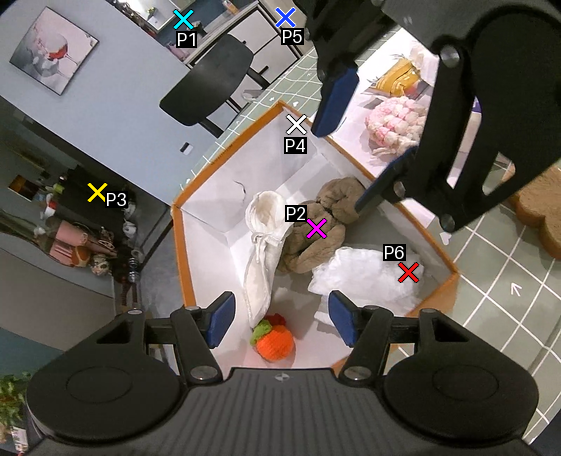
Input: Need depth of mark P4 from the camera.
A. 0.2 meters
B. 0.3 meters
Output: B.
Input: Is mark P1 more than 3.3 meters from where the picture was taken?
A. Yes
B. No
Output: B.
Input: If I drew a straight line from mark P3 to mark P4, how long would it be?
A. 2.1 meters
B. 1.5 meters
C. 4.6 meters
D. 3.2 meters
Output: D.
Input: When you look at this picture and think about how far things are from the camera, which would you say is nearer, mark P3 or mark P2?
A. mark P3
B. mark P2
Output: B.
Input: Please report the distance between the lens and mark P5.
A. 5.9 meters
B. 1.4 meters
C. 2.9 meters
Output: B.
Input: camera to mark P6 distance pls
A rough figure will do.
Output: 0.2 meters
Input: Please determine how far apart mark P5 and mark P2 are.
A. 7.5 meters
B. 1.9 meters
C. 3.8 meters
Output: B.
